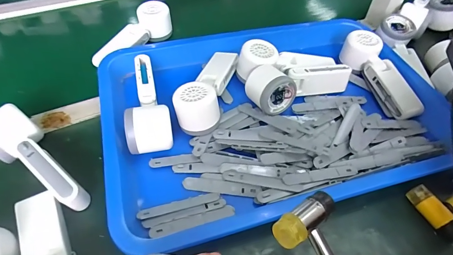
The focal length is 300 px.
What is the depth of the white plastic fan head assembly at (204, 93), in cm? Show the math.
Edges: (218, 51), (192, 135)
Real size ≈ 12.8 cm
Apparent size = sqrt((218 - 192)^2 + (135 - 51)^2) = 88 px
Distance = focal length * real size / apparent size = 300 * 12.8 / 88 = 43.6 cm
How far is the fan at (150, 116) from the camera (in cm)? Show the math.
Edges: (138, 55), (151, 152)
Real size ≈ 13.6 cm
Apparent size = sqrt((151 - 138)^2 + (152 - 55)^2) = 98 px
Distance = focal length * real size / apparent size = 300 * 13.6 / 98 = 41.6 cm
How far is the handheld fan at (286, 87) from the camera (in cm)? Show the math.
Edges: (244, 89), (345, 89)
Real size ≈ 14.8 cm
Apparent size = 345 - 244 = 101 px
Distance = focal length * real size / apparent size = 300 * 14.8 / 101 = 44.0 cm
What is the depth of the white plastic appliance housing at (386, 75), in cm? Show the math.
Edges: (348, 33), (417, 115)
Real size ≈ 17.1 cm
Apparent size = sqrt((417 - 348)^2 + (115 - 33)^2) = 107 px
Distance = focal length * real size / apparent size = 300 * 17.1 / 107 = 47.9 cm
